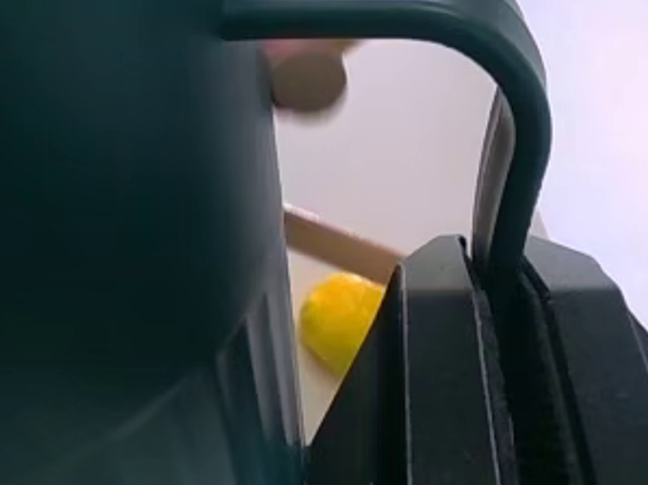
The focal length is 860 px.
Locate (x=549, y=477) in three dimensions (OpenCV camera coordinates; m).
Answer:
(0.017, 0.018, 0.064)

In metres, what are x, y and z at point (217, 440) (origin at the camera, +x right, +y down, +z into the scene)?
(-0.011, 0.020, 0.087)

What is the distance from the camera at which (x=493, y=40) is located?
0.068 m

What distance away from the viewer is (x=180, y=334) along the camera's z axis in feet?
0.255

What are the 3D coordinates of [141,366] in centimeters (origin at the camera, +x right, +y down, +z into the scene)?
(-1.6, 1.1, 7.7)

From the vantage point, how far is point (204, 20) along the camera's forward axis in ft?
0.228

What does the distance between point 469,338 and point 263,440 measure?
3.3 centimetres

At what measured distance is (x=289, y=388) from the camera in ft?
0.344

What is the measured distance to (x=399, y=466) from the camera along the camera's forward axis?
6.4cm

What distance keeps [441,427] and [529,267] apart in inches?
0.94

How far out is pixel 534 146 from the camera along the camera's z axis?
0.239 ft

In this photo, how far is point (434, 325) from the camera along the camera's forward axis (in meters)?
0.074

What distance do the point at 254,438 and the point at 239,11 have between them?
4.6 centimetres

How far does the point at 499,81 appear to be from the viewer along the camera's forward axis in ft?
0.232

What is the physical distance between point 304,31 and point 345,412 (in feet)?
0.105

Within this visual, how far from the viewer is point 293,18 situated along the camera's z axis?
7.0 cm
